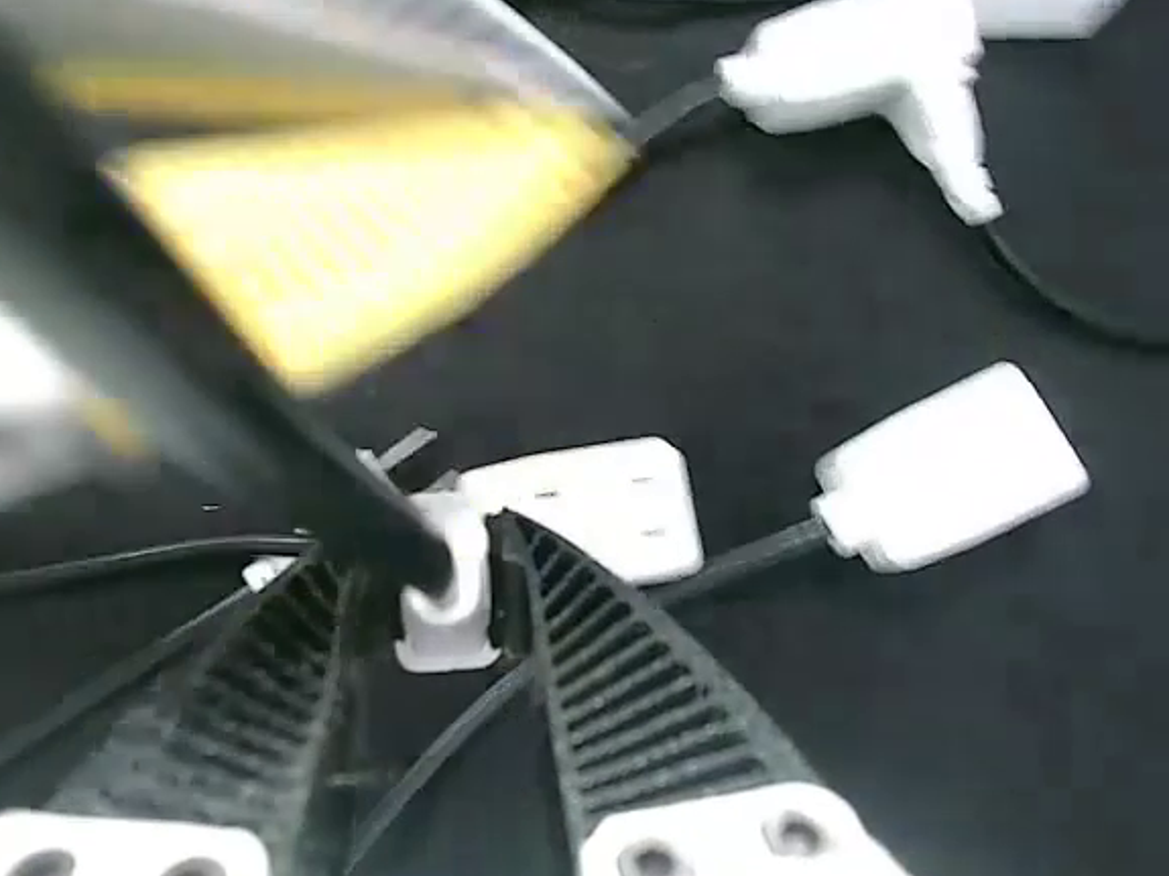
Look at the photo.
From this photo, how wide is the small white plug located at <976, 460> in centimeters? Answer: About 3.2 cm across.
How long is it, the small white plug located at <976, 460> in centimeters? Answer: It comes to about 5.5 cm.
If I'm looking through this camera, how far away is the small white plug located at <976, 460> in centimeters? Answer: I'd say 20.3 cm.
